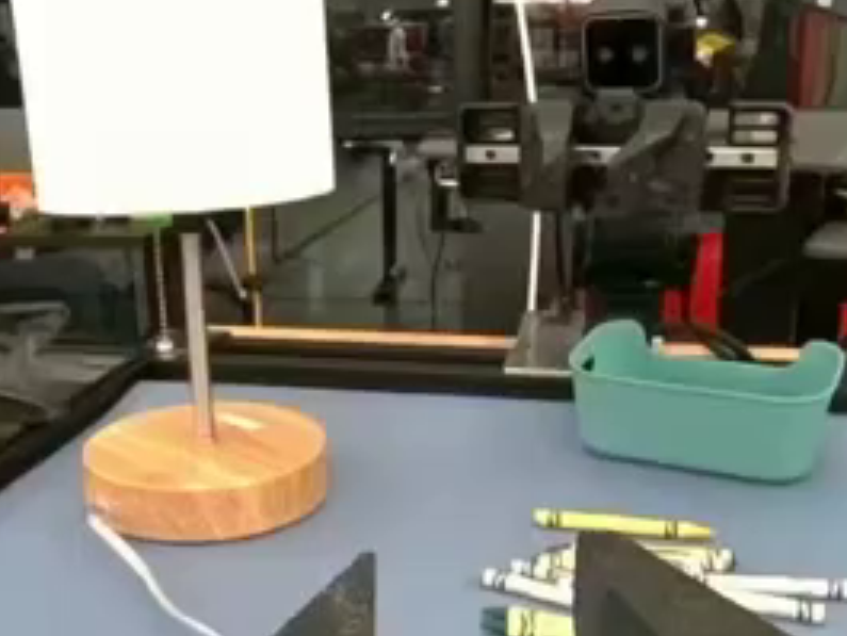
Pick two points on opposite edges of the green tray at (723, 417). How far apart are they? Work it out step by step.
Physical span ≈ 14.0 cm
Opposite edges: (577, 387), (824, 415)
Span in the image = √((824 − 577)² + (415 − 387)²) = 249 px
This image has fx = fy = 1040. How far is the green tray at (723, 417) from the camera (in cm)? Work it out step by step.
Depth = focal length × physical span / span in the image = 1040 × 14.0 / 249 = 58.5 cm
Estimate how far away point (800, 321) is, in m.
1.020
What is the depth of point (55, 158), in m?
0.473
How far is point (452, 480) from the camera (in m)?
0.610
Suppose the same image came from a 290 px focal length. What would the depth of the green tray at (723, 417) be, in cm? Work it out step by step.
Depth = focal length × physical span / span in the image = 290 × 14.0 / 249 = 16.3 cm
